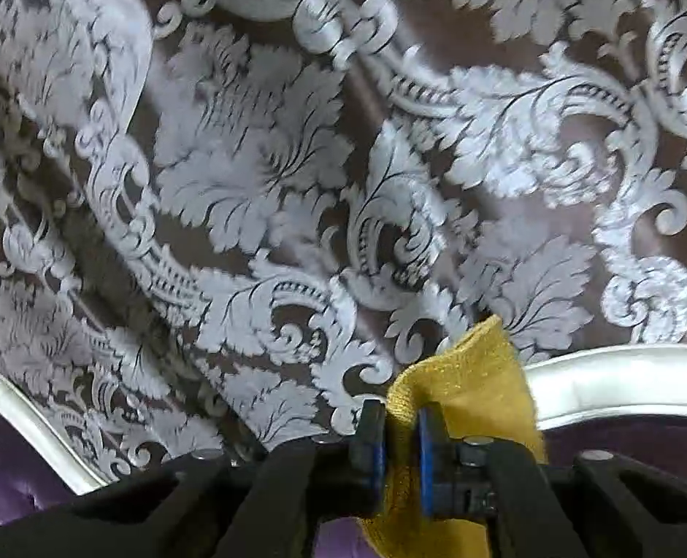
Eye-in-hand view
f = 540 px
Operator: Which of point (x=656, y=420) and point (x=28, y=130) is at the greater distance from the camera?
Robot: point (x=28, y=130)
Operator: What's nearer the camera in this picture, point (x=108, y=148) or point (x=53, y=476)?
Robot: point (x=108, y=148)
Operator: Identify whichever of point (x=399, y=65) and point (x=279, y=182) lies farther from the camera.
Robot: point (x=279, y=182)
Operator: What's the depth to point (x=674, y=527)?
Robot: 55 mm
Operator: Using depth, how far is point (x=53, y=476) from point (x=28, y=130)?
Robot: 472 mm
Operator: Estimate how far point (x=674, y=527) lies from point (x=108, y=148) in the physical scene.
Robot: 388 mm
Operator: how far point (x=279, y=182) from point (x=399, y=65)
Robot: 106 mm
